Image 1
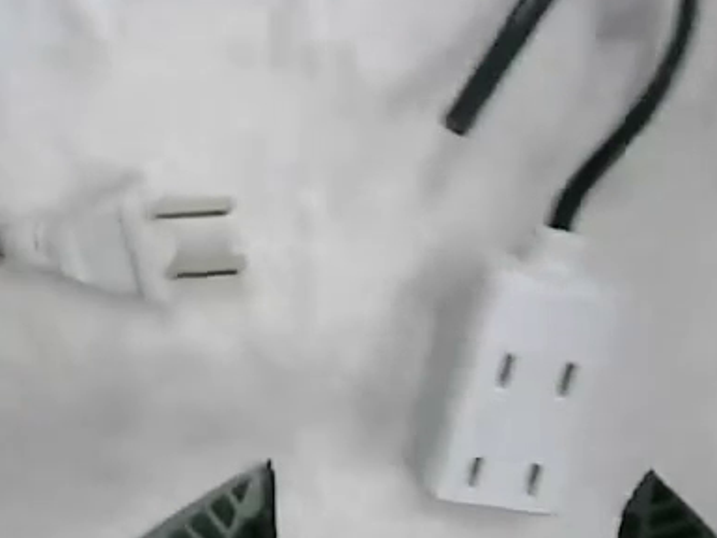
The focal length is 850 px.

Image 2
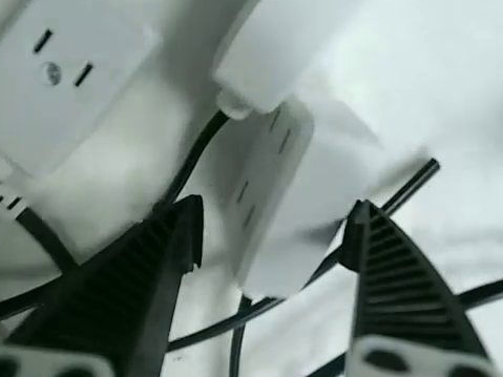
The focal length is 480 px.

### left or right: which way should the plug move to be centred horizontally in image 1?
left

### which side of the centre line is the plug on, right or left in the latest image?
left

